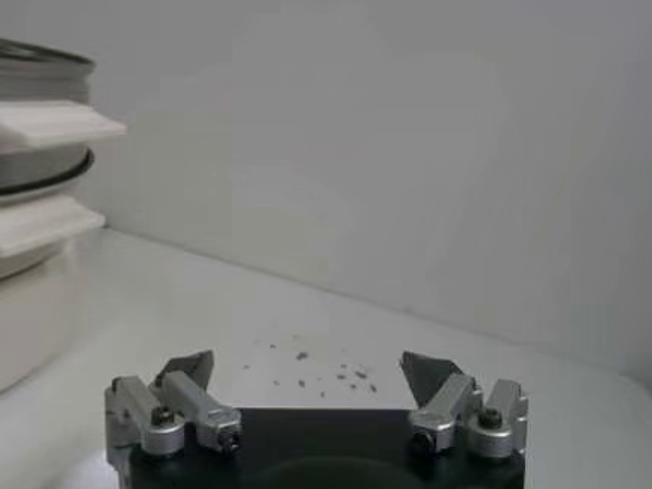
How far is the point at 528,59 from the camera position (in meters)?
0.485

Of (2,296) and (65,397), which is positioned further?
(65,397)

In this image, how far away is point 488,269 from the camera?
550mm

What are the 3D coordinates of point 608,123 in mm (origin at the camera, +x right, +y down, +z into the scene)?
(266, -115, 487)

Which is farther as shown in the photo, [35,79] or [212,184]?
[212,184]

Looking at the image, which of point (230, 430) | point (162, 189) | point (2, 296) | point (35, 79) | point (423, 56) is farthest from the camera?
point (162, 189)

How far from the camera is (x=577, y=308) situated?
1.782ft

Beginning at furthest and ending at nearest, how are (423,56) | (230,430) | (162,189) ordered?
1. (162,189)
2. (423,56)
3. (230,430)

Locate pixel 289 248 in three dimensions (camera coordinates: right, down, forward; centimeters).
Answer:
(-4.6, 0.5, 59.1)

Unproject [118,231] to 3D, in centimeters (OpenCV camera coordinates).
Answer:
(-27.4, -1.7, 63.1)

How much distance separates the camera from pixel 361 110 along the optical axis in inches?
20.87

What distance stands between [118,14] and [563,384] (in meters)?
0.631

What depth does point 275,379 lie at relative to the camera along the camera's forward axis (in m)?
0.412

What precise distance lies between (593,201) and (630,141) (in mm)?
63

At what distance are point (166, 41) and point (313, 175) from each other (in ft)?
0.754

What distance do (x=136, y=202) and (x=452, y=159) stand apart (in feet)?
1.265

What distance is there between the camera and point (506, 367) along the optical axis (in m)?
0.514

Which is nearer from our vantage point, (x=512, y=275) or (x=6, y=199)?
(x=6, y=199)

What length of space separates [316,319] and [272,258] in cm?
11.2

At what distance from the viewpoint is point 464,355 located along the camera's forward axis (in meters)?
0.521

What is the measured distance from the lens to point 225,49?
542mm

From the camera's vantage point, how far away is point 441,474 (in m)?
0.137

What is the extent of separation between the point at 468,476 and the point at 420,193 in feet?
1.393
